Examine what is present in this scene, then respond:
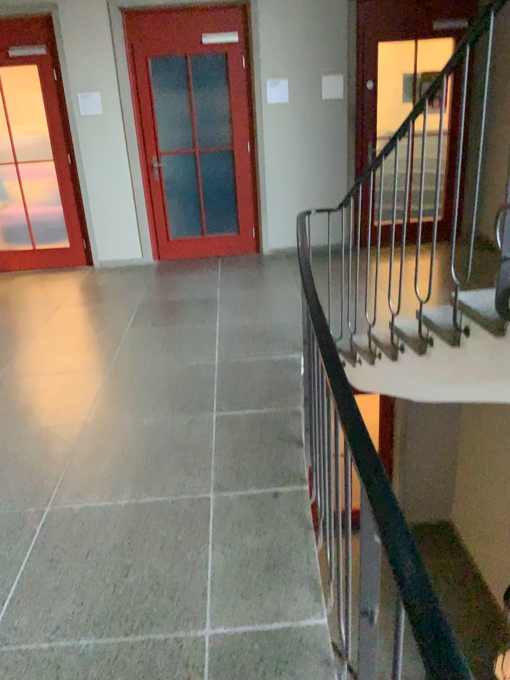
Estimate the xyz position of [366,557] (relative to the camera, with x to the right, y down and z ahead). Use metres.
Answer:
(0.23, 0.46, 1.15)

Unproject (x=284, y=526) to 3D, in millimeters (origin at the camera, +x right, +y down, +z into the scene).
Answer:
(119, 755, 2207)

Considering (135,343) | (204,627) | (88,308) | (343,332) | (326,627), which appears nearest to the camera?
(326,627)

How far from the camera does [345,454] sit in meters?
1.31

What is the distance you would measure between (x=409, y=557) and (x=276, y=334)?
330cm

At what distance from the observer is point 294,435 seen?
9.23ft

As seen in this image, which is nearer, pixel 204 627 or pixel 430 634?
pixel 430 634

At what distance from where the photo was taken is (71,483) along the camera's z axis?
2543mm

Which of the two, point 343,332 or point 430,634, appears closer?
point 430,634

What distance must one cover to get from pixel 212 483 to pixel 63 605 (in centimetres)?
79

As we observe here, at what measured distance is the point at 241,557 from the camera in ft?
6.79

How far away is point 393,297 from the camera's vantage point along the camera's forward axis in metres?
4.59

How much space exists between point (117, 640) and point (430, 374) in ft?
5.27

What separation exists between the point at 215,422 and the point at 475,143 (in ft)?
6.03

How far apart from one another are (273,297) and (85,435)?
7.67 ft

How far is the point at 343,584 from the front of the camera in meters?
1.40

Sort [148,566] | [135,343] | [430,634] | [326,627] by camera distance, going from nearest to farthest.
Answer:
[430,634]
[326,627]
[148,566]
[135,343]

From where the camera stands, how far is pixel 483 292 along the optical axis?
2002 millimetres

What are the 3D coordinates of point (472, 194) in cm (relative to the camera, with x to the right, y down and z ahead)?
(73, -47, 190)

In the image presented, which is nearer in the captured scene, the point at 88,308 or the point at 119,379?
the point at 119,379

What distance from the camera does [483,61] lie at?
5.85 feet

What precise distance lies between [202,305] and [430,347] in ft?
8.60

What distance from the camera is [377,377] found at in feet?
9.30
